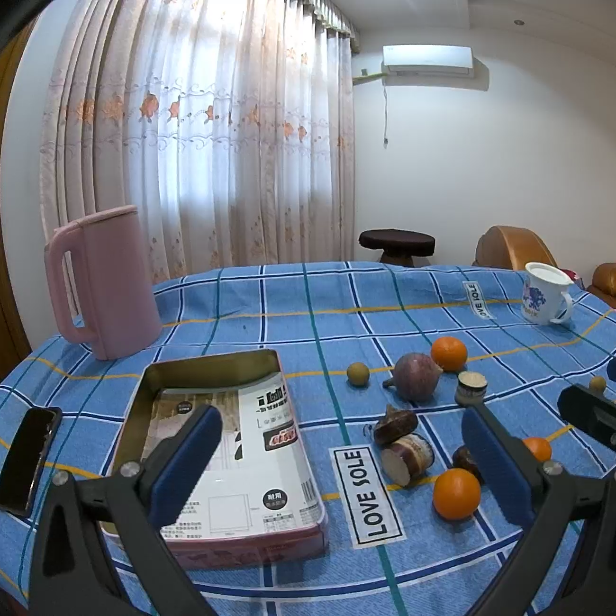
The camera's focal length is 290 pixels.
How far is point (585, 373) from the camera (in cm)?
31.0
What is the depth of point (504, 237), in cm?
134.1
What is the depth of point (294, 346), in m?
0.384
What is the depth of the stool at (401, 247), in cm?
226.7
